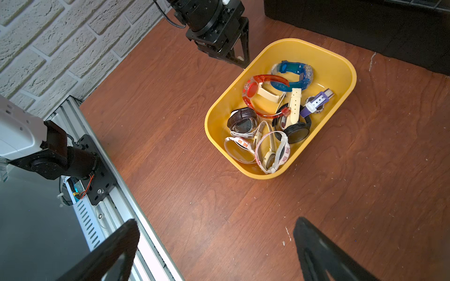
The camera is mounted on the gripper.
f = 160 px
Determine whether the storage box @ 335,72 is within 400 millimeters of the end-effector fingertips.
yes
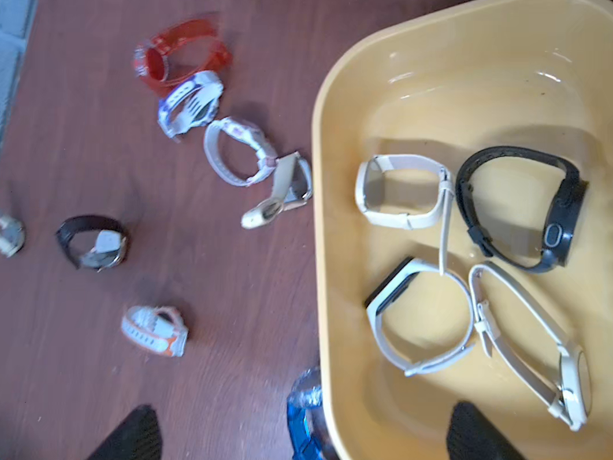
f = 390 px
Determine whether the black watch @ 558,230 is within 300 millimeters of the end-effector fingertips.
yes
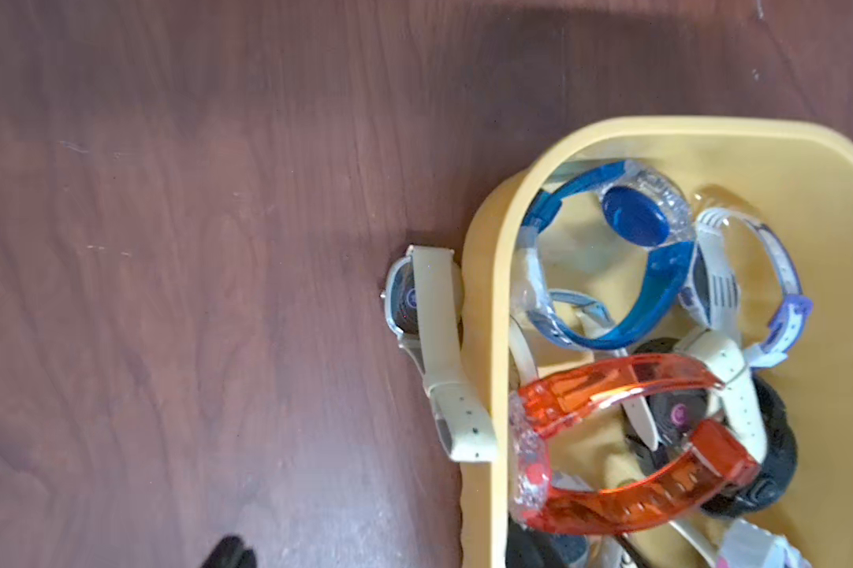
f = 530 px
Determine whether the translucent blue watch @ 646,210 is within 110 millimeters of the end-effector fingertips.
no
